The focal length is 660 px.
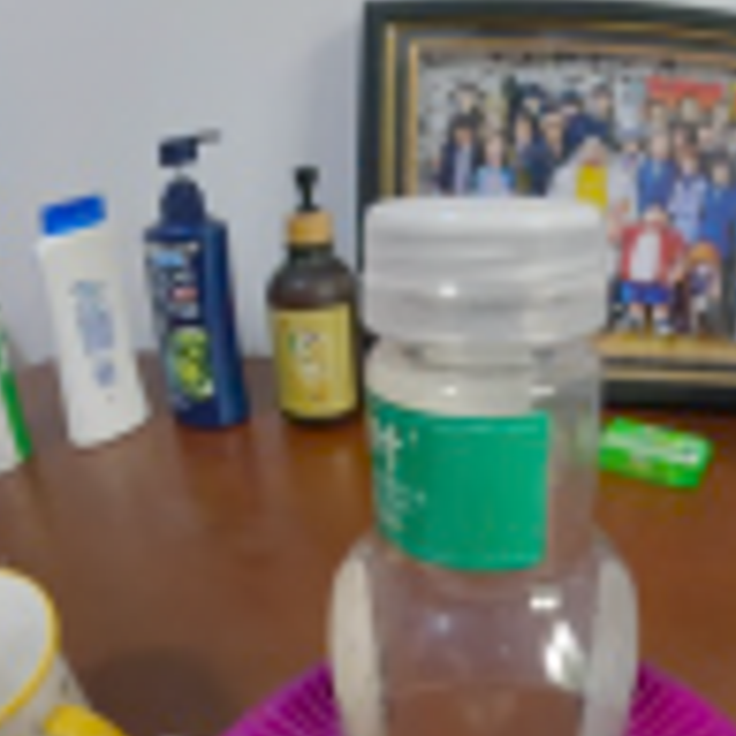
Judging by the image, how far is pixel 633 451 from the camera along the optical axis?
429mm

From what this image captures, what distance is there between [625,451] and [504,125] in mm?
281

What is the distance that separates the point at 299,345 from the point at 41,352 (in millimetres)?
447

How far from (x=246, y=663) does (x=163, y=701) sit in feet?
0.16

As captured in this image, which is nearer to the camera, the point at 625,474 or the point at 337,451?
the point at 625,474

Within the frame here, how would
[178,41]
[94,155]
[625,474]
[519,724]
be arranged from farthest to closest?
1. [94,155]
2. [178,41]
3. [625,474]
4. [519,724]

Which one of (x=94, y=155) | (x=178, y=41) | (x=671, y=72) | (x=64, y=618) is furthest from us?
(x=94, y=155)

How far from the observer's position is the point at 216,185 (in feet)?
2.11

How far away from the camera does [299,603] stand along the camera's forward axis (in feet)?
1.12

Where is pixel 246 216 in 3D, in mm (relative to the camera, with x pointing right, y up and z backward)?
(-125, 151, -647)

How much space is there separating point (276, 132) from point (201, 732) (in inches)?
20.53

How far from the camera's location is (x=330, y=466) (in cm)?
47.7

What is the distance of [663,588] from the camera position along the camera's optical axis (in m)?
0.32

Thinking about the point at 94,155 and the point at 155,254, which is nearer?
the point at 155,254

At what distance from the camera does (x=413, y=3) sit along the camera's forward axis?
0.49 metres

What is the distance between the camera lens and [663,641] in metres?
0.29

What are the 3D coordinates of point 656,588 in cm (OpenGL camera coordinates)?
(15.5, -12.1, -32.5)

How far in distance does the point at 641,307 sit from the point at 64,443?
1.655 feet

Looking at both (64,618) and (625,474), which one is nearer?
(64,618)

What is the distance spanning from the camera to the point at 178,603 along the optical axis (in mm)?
347

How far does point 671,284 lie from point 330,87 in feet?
1.17

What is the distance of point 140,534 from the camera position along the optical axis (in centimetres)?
40.9

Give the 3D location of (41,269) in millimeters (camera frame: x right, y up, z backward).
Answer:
(-263, 79, -477)
